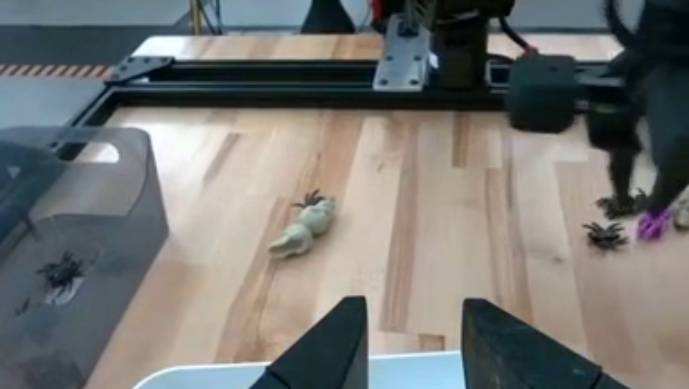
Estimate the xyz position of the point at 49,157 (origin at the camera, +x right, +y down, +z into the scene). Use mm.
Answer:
(-242, -30, 486)

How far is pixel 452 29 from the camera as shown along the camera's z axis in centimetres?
54.4

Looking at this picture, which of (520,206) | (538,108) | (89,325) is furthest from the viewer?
(520,206)

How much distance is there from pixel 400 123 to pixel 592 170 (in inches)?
7.15

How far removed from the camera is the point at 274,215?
1.555ft

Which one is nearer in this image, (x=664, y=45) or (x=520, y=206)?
(x=664, y=45)

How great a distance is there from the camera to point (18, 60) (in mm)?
2863

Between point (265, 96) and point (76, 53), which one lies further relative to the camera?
point (76, 53)

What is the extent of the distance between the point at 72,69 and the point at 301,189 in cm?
261.4

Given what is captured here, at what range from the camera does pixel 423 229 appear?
0.45 m

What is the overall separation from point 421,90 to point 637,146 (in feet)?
0.88

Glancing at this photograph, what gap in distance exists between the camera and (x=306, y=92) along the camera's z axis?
0.60 meters

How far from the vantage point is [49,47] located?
9.678 ft

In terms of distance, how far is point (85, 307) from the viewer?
0.35 meters

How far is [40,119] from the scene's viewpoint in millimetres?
2394

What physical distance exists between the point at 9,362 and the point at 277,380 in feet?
1.01

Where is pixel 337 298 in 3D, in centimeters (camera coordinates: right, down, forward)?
(-0.5, 7.1, 39.9)

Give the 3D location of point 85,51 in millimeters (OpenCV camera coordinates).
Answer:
(-1250, -688, 2877)

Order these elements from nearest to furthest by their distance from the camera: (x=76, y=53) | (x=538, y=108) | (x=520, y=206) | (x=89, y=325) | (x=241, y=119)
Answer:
(x=538, y=108)
(x=89, y=325)
(x=520, y=206)
(x=241, y=119)
(x=76, y=53)

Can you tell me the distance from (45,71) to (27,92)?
0.20 m

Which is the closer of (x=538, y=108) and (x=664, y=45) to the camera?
(x=664, y=45)

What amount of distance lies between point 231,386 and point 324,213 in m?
0.20

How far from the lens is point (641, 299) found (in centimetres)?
37.4
